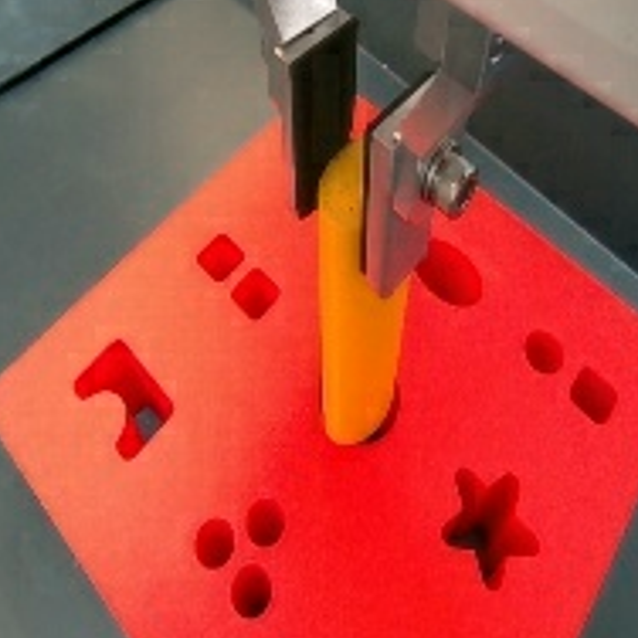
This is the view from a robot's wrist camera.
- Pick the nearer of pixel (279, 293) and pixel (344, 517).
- Pixel (344, 517).
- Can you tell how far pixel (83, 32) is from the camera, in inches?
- 16.1 inches.
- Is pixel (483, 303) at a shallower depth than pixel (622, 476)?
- No.
